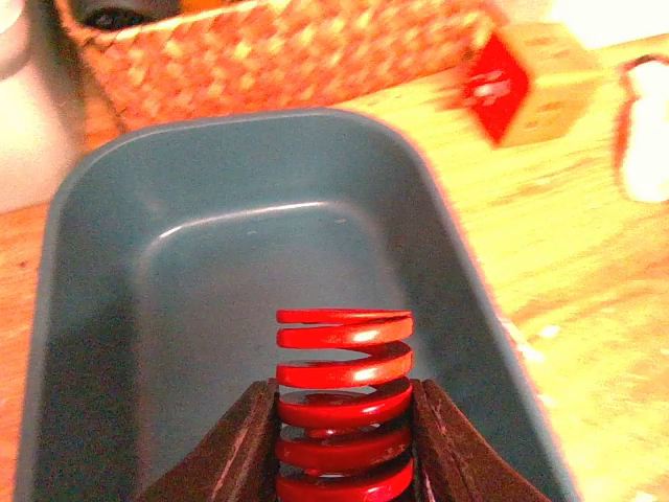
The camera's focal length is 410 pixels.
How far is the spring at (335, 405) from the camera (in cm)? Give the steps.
Actual size ≈ 2.5 cm
Endpoints: (278, 405), (409, 405)
Apparent size = 409 − 278 = 131 px
Depth = focal length × actual size ÷ apparent size = 410 × 2.5 ÷ 131 = 7.8 cm
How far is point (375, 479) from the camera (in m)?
0.071
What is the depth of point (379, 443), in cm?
7.3
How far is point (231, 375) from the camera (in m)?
0.195
